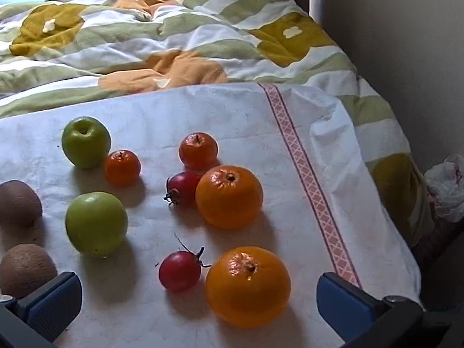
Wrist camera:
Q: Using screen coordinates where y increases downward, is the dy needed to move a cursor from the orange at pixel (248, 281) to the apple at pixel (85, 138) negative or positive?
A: negative
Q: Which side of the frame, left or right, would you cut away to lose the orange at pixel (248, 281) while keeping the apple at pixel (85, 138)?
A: right
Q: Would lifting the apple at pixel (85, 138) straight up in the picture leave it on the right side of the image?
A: no
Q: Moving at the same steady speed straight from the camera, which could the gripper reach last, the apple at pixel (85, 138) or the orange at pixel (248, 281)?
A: the apple
